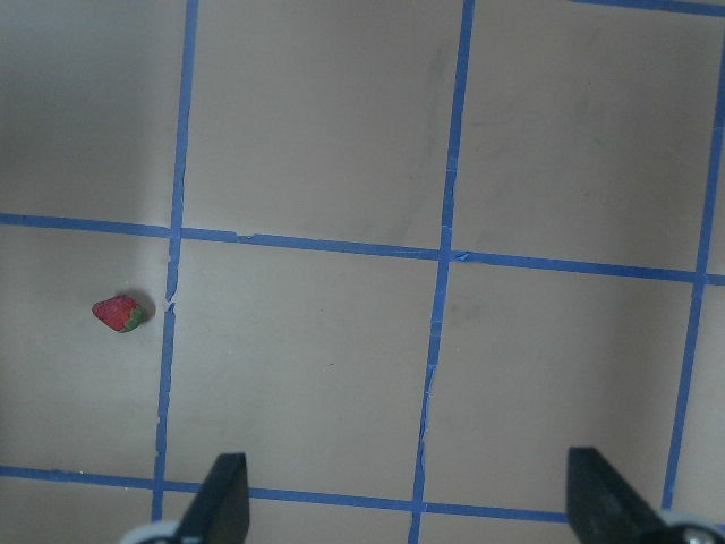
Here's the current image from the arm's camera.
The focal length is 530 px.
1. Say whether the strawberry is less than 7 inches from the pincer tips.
nope
